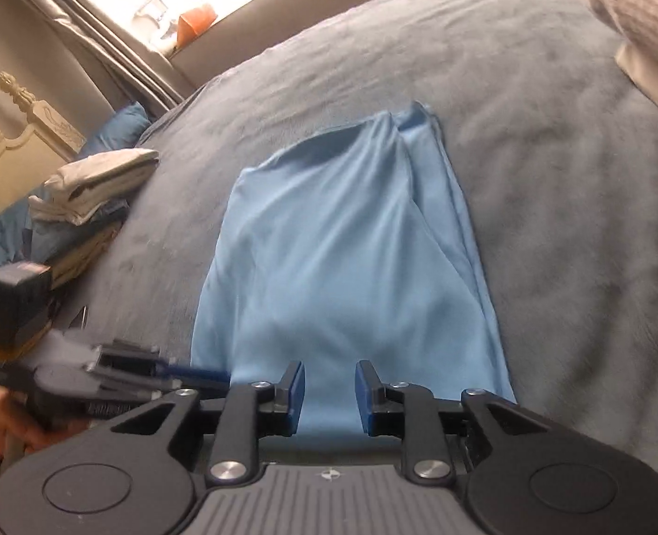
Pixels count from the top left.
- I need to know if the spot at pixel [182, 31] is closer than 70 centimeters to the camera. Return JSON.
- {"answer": false}
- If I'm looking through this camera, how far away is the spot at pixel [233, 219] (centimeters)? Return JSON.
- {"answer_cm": 35.5}
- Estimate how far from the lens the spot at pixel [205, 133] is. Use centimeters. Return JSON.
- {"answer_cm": 62.6}
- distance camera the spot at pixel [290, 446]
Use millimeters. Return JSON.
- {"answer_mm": 194}
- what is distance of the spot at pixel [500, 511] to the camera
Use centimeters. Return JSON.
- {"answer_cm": 4.2}
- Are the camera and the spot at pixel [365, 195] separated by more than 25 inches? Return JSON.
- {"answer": false}
